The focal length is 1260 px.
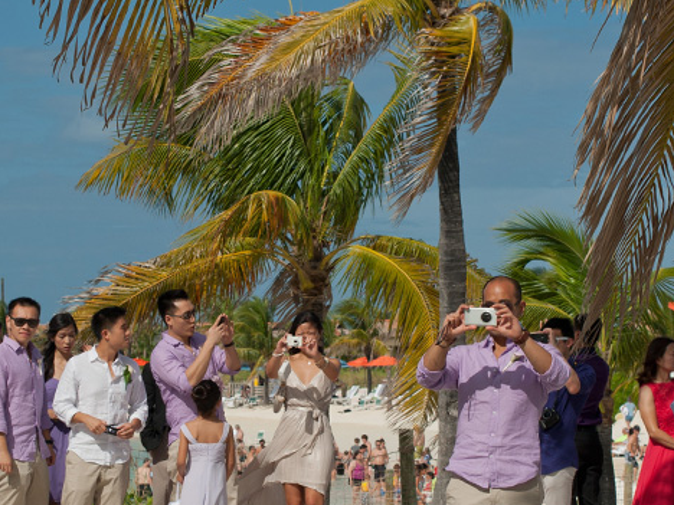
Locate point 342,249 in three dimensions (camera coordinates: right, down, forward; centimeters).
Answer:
(6, -3, 1587)

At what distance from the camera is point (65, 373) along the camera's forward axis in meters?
8.84

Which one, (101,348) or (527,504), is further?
(101,348)

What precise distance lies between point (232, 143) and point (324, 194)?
177cm

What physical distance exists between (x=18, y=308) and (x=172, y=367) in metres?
1.20

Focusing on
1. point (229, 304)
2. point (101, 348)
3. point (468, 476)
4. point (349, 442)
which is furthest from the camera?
point (349, 442)

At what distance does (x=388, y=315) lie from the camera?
1538cm

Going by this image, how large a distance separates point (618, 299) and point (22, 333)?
419cm

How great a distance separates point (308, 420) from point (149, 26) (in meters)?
4.55

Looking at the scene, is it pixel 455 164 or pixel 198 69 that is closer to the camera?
pixel 455 164

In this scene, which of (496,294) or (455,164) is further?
(455,164)

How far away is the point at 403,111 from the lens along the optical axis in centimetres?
1617

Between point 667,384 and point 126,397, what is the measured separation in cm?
406

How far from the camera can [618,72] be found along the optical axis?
638cm

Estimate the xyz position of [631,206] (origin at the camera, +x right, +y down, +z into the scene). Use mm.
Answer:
(1510, -234, 6550)

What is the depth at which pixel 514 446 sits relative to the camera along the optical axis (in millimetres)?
6116

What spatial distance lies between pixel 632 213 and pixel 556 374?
3.28 ft

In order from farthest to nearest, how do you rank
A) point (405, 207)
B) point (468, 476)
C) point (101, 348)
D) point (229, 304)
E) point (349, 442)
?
1. point (349, 442)
2. point (229, 304)
3. point (405, 207)
4. point (101, 348)
5. point (468, 476)

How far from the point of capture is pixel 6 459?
839 centimetres

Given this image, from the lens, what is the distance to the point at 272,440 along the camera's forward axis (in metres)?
9.14

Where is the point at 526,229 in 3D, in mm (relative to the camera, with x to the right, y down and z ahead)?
(3179, -380, 21376)

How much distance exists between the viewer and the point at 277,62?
41.4ft

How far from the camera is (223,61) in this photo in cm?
1326
